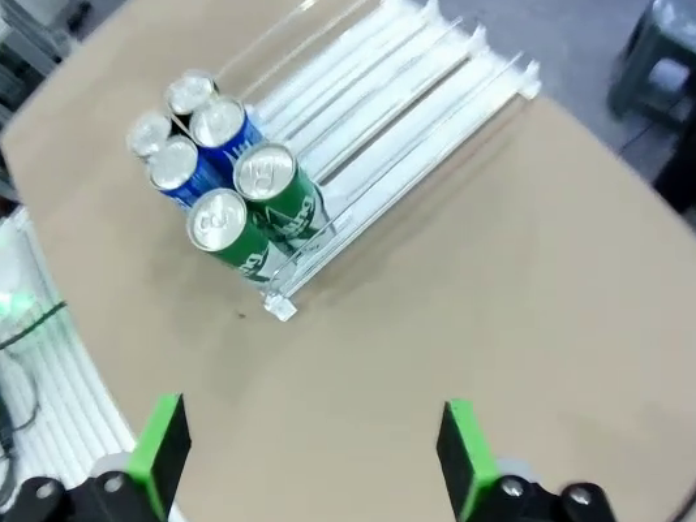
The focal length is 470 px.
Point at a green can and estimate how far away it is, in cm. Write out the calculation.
Location: (270, 180)
Endpoints: (259, 212), (303, 173)
Size in pixels = √((303 - 259)² + (212 - 173)²) = 59 px
True size ≈ 4.7 cm
Depth = focal length × true size / size in pixels = 470 × 4.7 / 59 = 37.4 cm
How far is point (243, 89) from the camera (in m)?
0.570
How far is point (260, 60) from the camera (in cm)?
57.5
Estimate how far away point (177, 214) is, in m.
0.548
